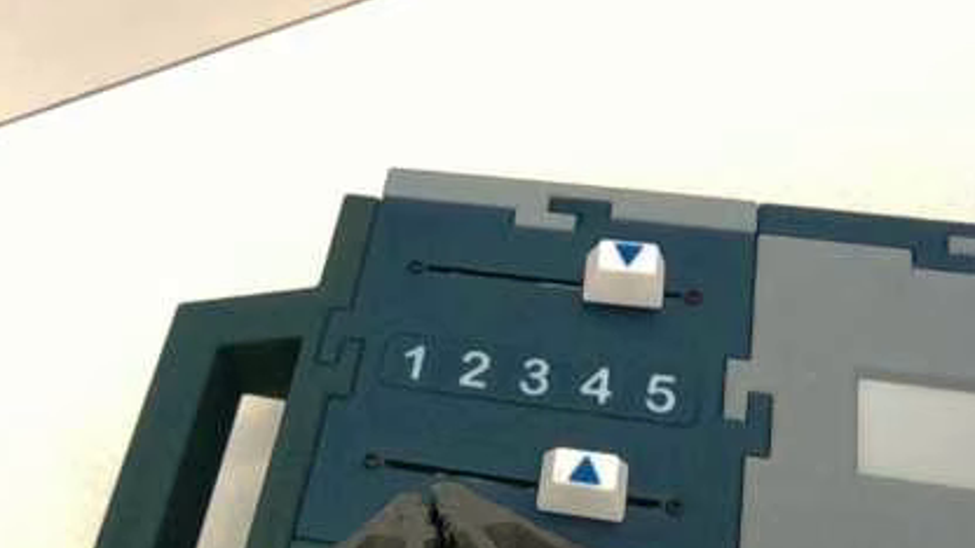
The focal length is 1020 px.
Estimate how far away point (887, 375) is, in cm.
23.8
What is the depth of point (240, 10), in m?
0.425
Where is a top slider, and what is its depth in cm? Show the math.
Position in the image: (624, 272)
Endpoints: (585, 271), (664, 277)
Size in the image = √((664 − 585)² + (277 − 271)²) = 79 px
Real size ≈ 1.9 cm
Depth = focal length × real size ÷ size in the image = 1020 × 1.9 ÷ 79 = 24.5 cm
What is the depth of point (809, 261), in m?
0.254
